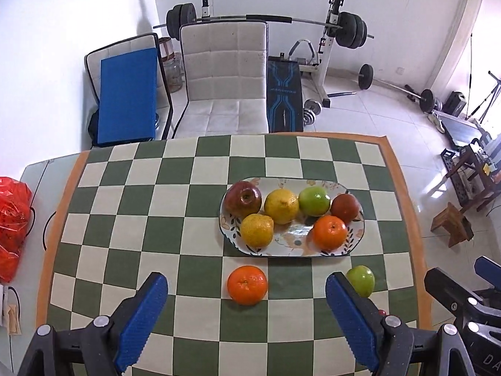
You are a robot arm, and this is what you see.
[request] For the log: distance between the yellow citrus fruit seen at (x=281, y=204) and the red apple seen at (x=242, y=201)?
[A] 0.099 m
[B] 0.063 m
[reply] [B] 0.063 m
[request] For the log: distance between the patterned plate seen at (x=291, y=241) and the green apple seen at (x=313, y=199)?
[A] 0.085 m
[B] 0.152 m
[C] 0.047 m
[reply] [A] 0.085 m
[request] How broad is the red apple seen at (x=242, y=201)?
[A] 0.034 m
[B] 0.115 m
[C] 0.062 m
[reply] [C] 0.062 m
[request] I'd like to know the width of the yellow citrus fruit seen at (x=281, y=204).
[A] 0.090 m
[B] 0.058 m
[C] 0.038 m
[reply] [B] 0.058 m
